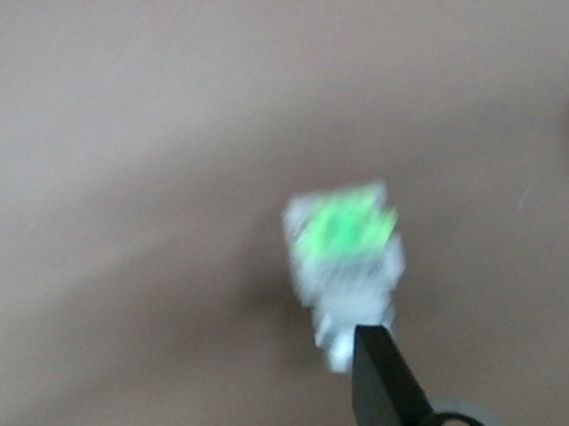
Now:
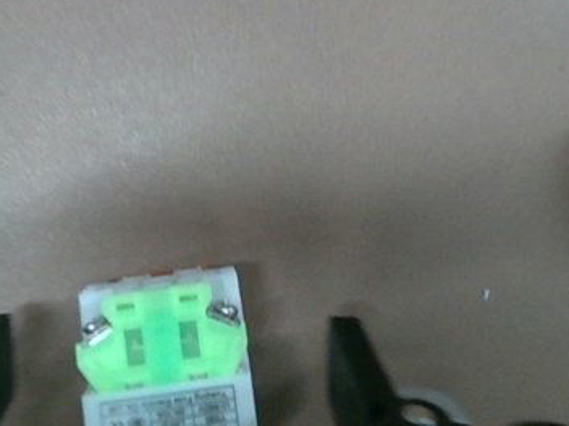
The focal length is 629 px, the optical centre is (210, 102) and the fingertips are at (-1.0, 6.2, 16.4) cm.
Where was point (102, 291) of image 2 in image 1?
[300, 205]
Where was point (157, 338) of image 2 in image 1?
[339, 229]
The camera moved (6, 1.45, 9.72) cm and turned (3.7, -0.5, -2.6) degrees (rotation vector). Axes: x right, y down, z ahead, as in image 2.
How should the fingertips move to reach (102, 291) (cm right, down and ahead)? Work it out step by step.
Match in image 1: (300, 205)
Lens distortion: small
Corrected for the turn = (300, 205) rotated by (-3.7, 0.5, 2.6) degrees = (301, 252)
Parallax in x = 301 - 102 = 199 px
Pixels from centre = 301 - 210 = 91 px
Depth = (focal length * move right - pixels from centre * move ahead) / parallax = (629 * 6 - 91 * 9.72) / 199 = (3774 - 884.52) / 199 = 2889.48 / 199 = 14.5 cm
Right of the camera = (x - centre x) * depth / focal length = (102 - 210) * 14.5 / 629 = -2.5 cm
Down from the camera = (y - centre y) * depth / focal length = (291 - 102) * 14.5 / 629 = 4.4 cm
Offset = (right, down, depth) - fingertips = (-2.5, 4.4, 14.5) - (-1.0, 6.2, 16.4) = (-1.5, -1.8, -1.9) cm
Between the fingers? no
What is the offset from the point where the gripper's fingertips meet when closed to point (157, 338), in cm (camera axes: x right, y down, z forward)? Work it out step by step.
Match in image 1: (339, 229)
Lens distortion: small
Corrected for the turn = (339, 229) rotated by (-3.7, 0.5, 2.6) degrees = (340, 278)
Parallax in x = 340 - 157 = 183 px
Pixels from centre = 340 - 210 = 130 px
Depth = (focal length * move right - pixels from centre * move ahead) / parallax = (629 * 6 - 130 * 9.72) / 183 = (3774 - 1263.6) / 183 = 2510.4 / 183 = 13.7 cm
Right of the camera = (x - centre x) * depth / focal length = (157 - 210) * 13.7 / 629 = -1.2 cm
Down from the camera = (y - centre y) * depth / focal length = (338 - 102) * 13.7 / 629 = 5.1 cm
Offset = (right, down, depth) - fingertips = (-1.2, 5.1, 13.7) - (-1.0, 6.2, 16.4) = (-0.2, -1.1, -2.7) cm
Between the fingers? maybe
